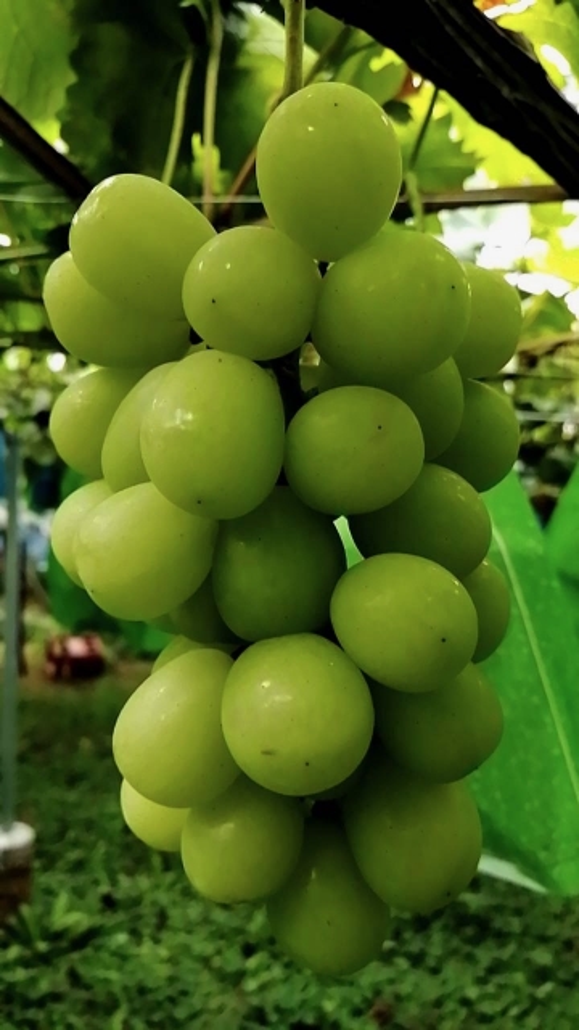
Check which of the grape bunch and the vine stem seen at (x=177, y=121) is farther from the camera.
Probably the vine stem.

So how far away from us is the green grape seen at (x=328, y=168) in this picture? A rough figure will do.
Roughly 26 cm from the viewpoint.

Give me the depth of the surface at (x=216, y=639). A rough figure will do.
Maybe 29 cm.

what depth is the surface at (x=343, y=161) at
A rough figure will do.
Close to 26 cm.

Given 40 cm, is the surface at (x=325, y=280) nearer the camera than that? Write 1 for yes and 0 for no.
1

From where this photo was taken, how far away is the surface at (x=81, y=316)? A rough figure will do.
Roughly 30 cm.

